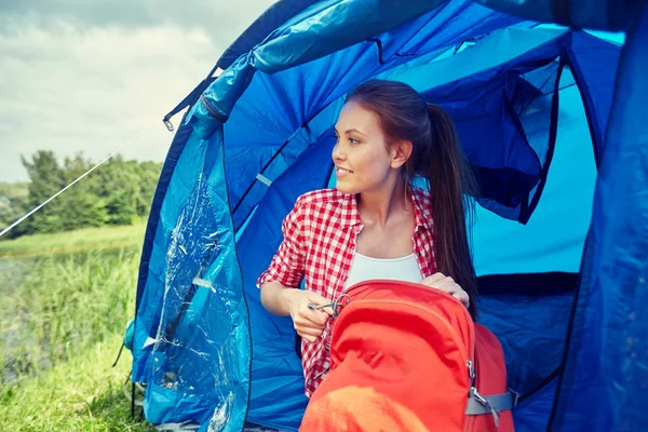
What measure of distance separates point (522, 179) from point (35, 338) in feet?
7.50

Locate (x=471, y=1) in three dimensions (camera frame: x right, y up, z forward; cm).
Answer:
(34, 49, 126)

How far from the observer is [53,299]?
115 inches

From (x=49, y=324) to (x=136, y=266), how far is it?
2.34 feet

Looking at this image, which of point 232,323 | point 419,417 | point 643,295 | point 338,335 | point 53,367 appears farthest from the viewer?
point 53,367

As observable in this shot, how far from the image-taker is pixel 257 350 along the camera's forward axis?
1793 millimetres

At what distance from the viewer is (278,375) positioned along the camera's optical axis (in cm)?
178

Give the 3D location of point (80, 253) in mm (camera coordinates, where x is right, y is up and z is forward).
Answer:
(-1634, -250, 3674)

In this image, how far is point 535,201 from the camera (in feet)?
5.40

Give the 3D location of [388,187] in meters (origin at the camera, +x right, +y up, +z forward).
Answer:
(0.16, 0.07, 1.35)

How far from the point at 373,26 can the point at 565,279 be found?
1.42m

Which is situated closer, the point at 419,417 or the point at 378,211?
the point at 419,417

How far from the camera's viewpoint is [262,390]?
5.71 ft

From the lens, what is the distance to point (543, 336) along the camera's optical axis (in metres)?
1.77

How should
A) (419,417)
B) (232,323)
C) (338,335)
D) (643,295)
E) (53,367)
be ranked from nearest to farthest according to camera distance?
(643,295)
(419,417)
(338,335)
(232,323)
(53,367)

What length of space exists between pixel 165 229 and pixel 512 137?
1.07m

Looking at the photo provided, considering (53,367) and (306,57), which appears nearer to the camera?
(306,57)

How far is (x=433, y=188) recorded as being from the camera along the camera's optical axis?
1354 millimetres

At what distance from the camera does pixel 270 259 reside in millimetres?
1787

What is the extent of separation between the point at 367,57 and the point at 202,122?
18.1 inches

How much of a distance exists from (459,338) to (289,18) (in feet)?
2.59

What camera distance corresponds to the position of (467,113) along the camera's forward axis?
5.69 ft

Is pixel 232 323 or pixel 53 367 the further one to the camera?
pixel 53 367
